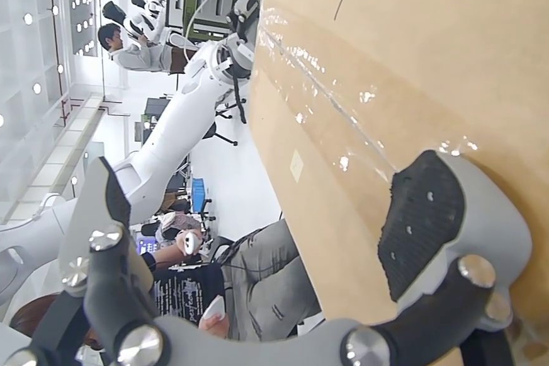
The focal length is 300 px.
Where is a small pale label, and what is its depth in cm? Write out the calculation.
Position in the image: (296, 165)
Opposite edges: (296, 150), (296, 182)
Size in pixels = 182 − 150 = 32 px
Physical size ≈ 2.4 cm
Depth = focal length × physical size / size in pixels = 300 × 2.4 / 32 = 22.5 cm
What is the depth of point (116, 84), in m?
6.13
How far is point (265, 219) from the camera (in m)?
2.59
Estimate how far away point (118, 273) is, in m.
0.07
